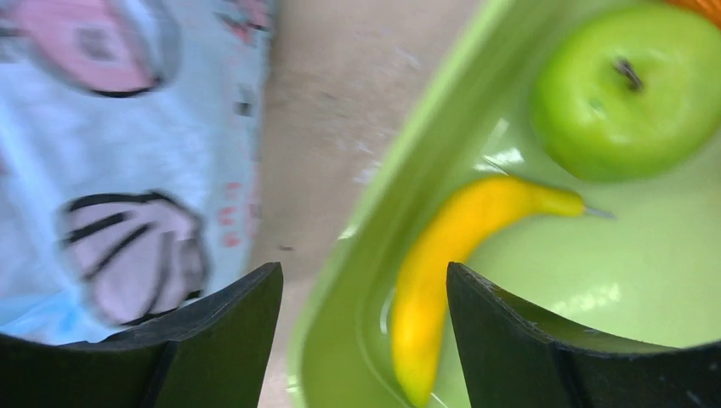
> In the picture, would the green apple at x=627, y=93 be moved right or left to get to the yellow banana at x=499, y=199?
left
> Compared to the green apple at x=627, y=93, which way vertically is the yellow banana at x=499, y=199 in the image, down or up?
down
